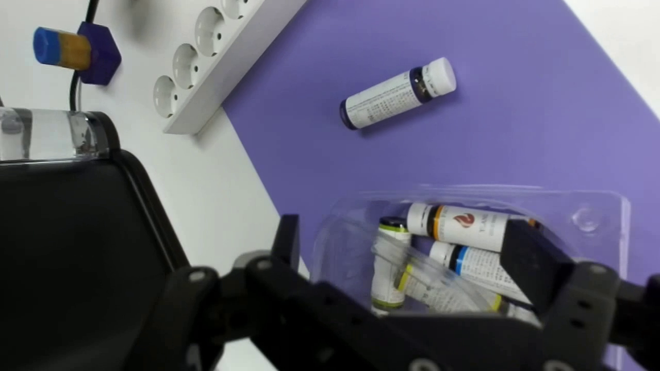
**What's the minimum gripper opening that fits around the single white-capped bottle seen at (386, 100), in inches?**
1.0 inches

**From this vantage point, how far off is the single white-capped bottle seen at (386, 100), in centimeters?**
25.2 centimeters

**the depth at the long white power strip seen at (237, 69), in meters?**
0.340 meters

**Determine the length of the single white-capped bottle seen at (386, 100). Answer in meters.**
0.080 meters

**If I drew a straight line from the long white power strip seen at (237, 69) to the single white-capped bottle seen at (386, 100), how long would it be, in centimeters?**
15.7 centimeters

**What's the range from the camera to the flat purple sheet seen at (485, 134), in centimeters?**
24.3 centimeters

